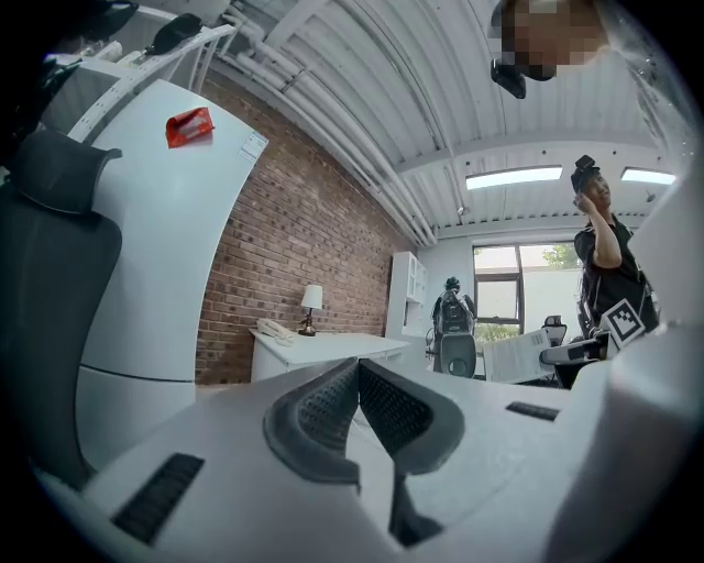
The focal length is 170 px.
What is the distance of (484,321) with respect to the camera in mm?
2650

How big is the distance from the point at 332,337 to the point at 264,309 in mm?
569

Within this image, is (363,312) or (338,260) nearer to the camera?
(338,260)

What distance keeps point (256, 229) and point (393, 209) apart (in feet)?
6.15

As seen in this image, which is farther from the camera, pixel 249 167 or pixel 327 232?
pixel 327 232

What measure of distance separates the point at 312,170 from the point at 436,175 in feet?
5.46

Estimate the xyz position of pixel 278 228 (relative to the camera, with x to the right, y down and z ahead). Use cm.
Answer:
(-53.9, -38.3, 111.7)

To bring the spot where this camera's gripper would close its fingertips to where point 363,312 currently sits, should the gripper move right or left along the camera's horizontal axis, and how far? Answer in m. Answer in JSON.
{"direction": "right", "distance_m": 0.112}

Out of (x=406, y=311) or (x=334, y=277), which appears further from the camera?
(x=406, y=311)

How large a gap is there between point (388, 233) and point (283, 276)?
1761 mm

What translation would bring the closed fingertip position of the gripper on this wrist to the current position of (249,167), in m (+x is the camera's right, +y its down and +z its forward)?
(-0.344, -0.420, 0.312)

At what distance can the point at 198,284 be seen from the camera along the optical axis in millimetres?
338

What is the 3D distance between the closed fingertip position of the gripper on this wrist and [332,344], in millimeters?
977

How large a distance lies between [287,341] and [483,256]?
3690 millimetres

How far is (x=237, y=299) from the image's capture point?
90.1 centimetres

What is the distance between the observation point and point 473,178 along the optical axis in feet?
4.56

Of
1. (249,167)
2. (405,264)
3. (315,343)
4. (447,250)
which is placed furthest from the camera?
(447,250)

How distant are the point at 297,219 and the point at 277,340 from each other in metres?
0.91

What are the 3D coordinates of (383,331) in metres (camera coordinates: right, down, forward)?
(0.422, 0.712, 2.242)

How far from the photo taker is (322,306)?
56.61 inches

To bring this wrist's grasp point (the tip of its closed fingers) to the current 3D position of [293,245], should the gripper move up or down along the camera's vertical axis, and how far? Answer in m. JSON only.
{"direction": "up", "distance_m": 0.322}

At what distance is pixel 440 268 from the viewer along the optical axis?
3027mm

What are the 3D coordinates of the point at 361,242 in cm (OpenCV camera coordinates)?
(9.4, -44.0, 186.9)

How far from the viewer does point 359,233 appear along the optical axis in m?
1.84

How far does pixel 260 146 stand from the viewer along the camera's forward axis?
0.44 m

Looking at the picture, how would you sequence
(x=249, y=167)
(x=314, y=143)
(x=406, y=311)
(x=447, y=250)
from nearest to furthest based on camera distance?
(x=249, y=167) → (x=314, y=143) → (x=406, y=311) → (x=447, y=250)

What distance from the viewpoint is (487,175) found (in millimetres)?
1285
